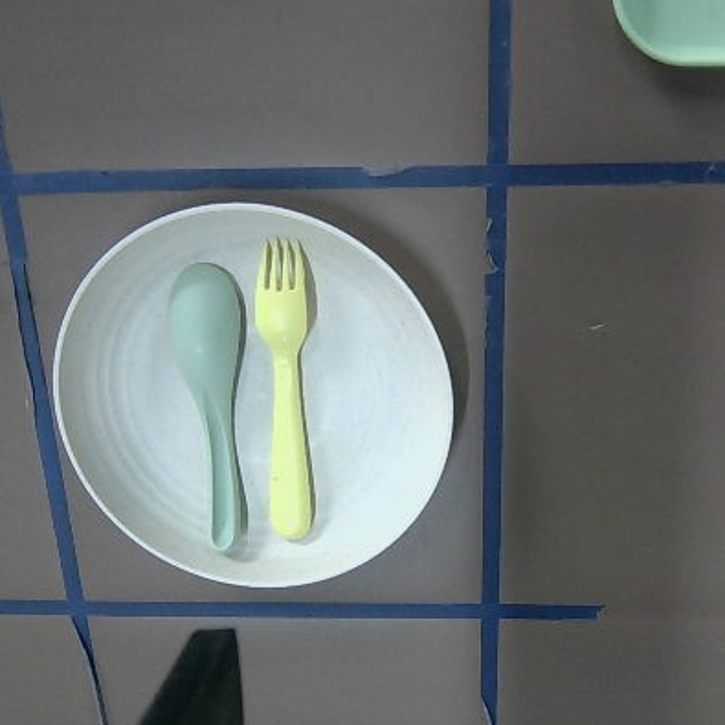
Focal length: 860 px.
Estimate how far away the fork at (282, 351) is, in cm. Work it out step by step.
Physical size ≈ 15.6 cm
Opposite edges: (279, 239), (288, 538)
Size in the image = sqrt((288 - 279)^2 + (538 - 239)^2) = 299 px
Depth = focal length * physical size / size in the image = 860 * 15.6 / 299 = 44.9 cm
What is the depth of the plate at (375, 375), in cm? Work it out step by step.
Physical size ≈ 19.6 cm
Opposite edges: (55, 395), (450, 395)
Size in the image = 450 - 55 = 395 px
Depth = focal length * physical size / size in the image = 860 * 19.6 / 395 = 42.7 cm
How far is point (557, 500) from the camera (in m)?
0.460
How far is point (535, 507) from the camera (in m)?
0.462
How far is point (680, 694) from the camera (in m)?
0.497
